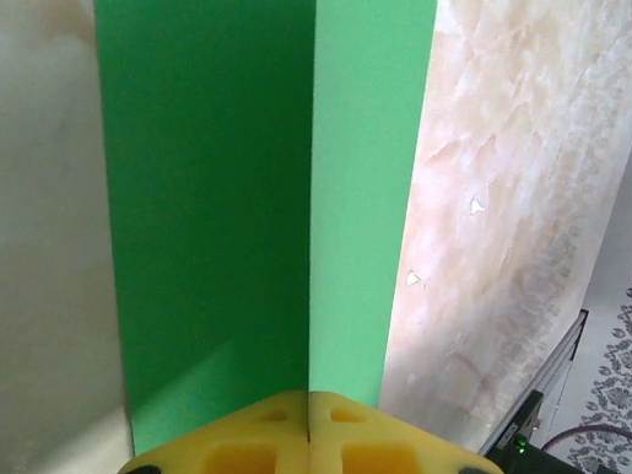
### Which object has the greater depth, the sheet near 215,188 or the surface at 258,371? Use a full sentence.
Between the sheet near 215,188 and the surface at 258,371, the greater distance from the camera belongs to the surface at 258,371.

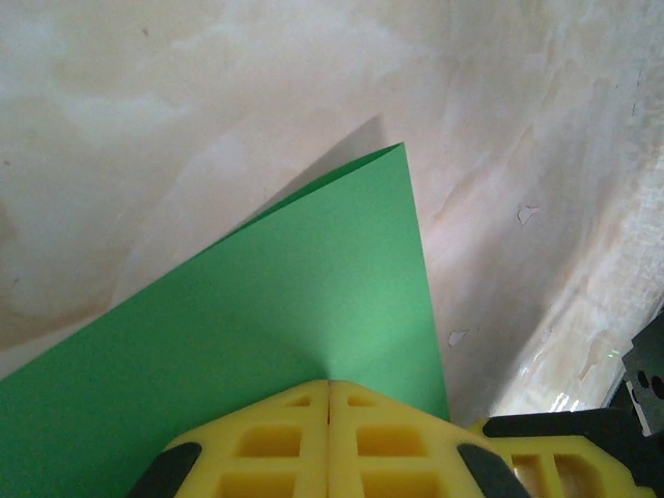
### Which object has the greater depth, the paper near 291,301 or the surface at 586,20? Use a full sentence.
Between the paper near 291,301 and the surface at 586,20, the greater distance from the camera belongs to the surface at 586,20.

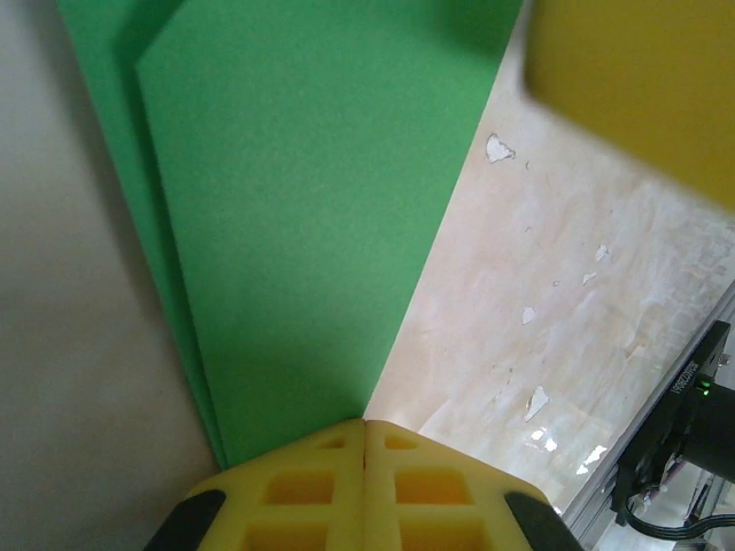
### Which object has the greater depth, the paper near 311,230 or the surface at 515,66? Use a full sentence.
Between the paper near 311,230 and the surface at 515,66, the greater distance from the camera belongs to the surface at 515,66.

